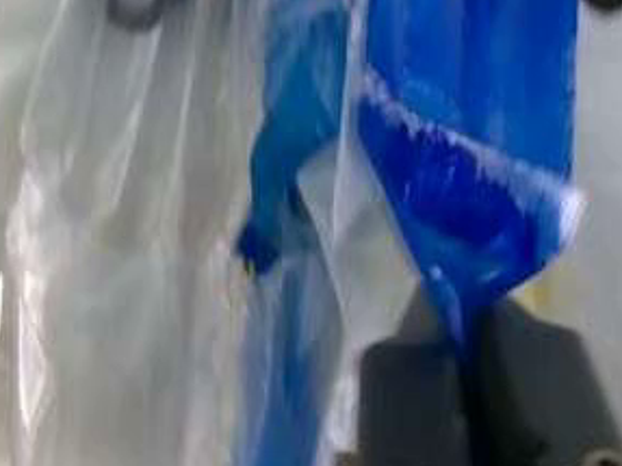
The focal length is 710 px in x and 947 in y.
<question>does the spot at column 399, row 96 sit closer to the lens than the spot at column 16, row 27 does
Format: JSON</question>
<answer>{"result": true}</answer>
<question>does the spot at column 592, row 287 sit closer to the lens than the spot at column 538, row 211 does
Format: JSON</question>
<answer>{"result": false}</answer>
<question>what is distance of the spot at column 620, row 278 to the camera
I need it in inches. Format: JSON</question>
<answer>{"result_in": 6.8}</answer>
